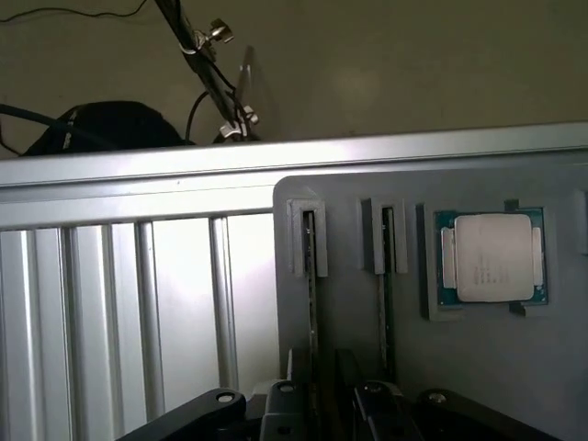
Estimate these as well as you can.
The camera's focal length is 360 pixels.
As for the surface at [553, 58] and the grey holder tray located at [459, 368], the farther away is the surface at [553, 58].
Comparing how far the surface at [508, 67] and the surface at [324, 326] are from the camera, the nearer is the surface at [324, 326].
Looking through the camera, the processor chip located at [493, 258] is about 6.8 inches away.
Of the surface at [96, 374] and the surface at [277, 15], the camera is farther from the surface at [277, 15].
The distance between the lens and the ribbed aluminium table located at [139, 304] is 7.5 inches.
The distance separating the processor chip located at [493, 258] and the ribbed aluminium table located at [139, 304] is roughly 7.1 inches.
